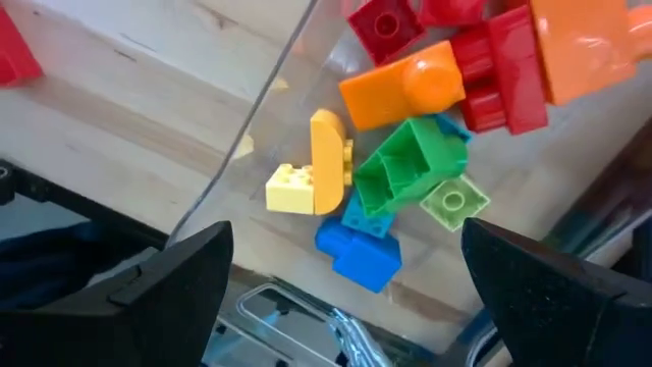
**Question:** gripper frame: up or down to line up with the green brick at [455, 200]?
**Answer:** down

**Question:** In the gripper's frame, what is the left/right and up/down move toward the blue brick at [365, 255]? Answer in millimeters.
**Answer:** 17 right and 71 down

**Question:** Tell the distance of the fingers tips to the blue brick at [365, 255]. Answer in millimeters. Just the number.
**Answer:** 123

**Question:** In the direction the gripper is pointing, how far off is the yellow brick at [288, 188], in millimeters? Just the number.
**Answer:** 106

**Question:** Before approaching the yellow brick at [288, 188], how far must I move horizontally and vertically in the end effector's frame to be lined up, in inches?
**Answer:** 1.4 left and 0.9 down

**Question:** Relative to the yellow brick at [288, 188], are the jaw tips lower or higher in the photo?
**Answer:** lower

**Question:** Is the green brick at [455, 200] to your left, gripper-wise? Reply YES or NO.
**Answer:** NO

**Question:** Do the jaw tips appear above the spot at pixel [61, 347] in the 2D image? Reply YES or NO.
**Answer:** YES

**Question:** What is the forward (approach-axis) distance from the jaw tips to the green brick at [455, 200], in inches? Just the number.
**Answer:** 3.9

